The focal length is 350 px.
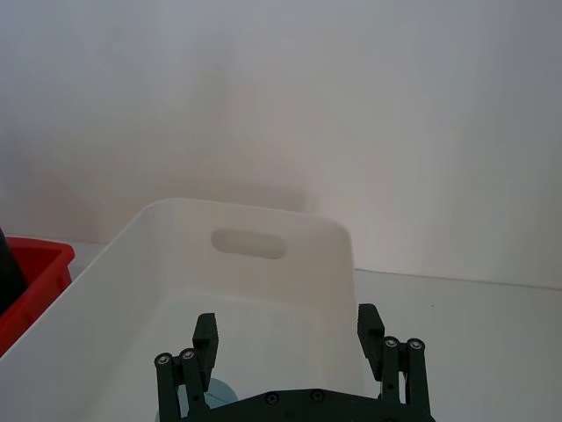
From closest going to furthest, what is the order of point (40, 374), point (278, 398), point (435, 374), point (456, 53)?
point (278, 398) < point (40, 374) < point (456, 53) < point (435, 374)

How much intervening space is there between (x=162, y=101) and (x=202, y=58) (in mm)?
62

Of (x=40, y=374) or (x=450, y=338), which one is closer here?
(x=40, y=374)

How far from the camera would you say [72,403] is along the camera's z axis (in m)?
0.244

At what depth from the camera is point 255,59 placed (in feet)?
1.071

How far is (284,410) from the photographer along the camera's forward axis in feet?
0.359

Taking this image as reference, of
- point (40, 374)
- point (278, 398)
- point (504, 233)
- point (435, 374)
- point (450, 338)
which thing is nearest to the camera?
point (278, 398)

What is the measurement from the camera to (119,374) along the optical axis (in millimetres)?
296

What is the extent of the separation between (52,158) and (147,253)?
0.186 meters

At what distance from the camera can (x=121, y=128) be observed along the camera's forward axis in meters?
0.374

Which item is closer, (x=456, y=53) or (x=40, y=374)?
(x=40, y=374)

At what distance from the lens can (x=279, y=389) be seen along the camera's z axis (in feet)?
0.988

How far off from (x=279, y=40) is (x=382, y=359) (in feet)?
0.930

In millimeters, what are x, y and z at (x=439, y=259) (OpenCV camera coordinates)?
(201, 61, 432)

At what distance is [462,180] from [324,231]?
168mm

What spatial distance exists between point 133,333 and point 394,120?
32.5 centimetres

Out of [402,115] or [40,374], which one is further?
[402,115]

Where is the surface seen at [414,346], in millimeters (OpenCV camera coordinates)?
(54, 55, 139)

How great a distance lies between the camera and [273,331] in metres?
0.351

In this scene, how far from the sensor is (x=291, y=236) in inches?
13.66

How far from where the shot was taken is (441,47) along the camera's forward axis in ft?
1.009

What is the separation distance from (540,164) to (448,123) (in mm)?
111

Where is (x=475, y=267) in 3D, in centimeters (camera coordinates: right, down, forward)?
(24.7, 7.1, 43.4)
